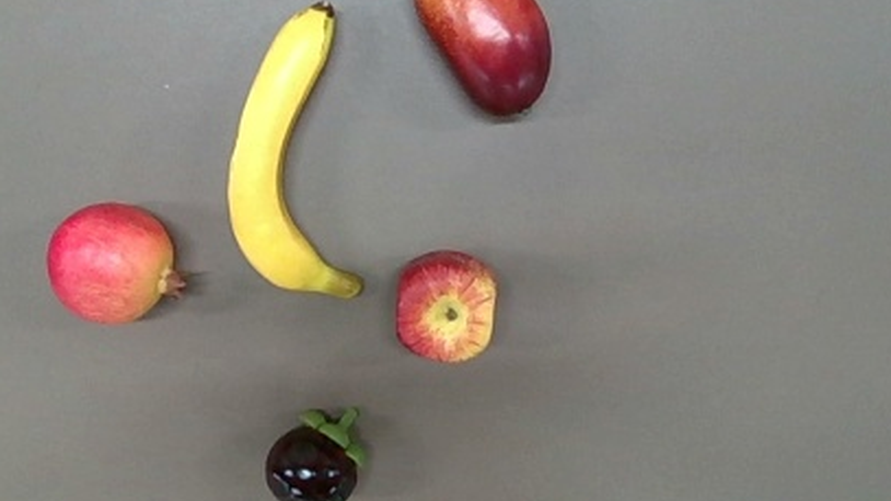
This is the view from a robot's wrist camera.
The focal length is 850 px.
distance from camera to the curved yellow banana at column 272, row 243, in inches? Roughly 21.3 inches from the viewpoint.
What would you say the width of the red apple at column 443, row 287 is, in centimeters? I'd put it at 5.8 centimeters.
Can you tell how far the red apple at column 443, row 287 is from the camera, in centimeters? Roughly 51.2 centimeters.
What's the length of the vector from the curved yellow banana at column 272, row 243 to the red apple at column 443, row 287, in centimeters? Close to 11.3 centimeters.
